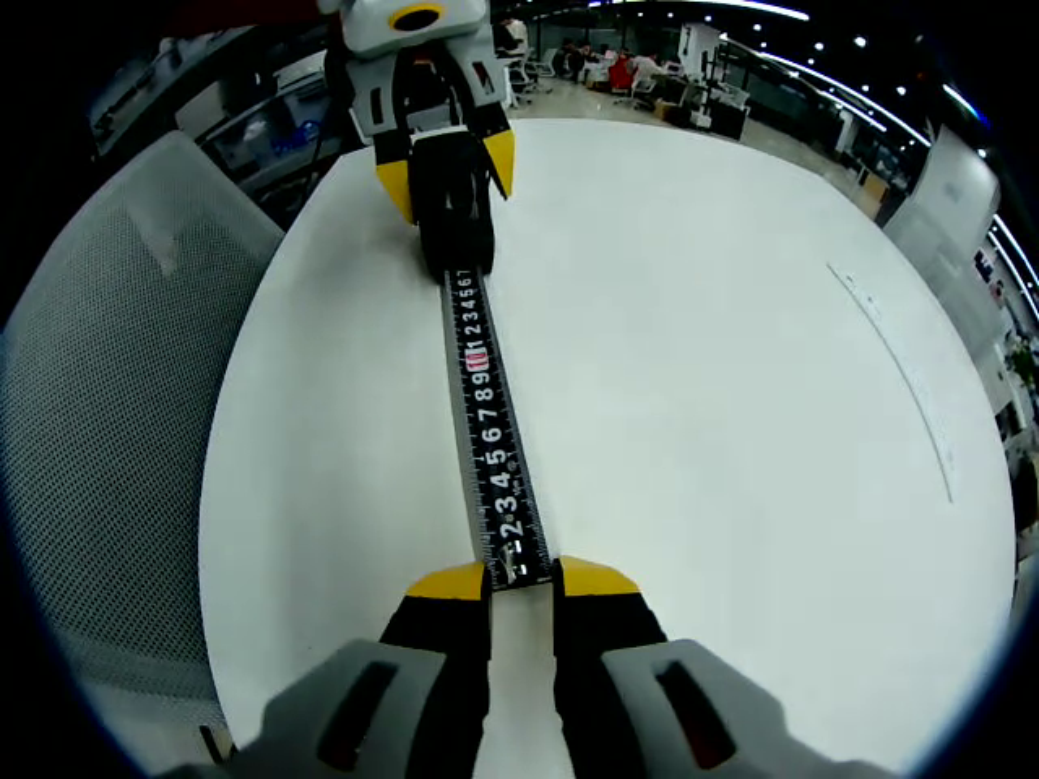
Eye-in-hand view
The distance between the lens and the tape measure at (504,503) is 12.3 cm.
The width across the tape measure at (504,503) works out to 2.5 cm.
